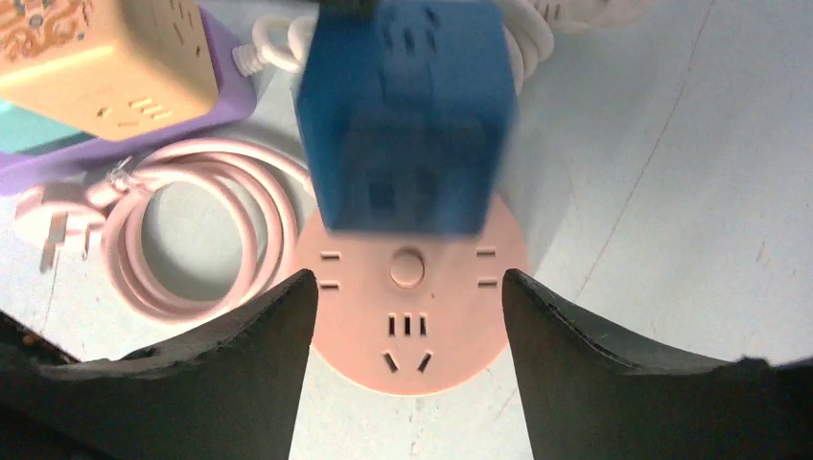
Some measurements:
Let me know the depth of the purple power strip. Measure in millimetres. Return JSON.
Answer:
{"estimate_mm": 198}
Check whether the purple power strip lies right of the TCP. Return JSON.
Answer:
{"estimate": false}
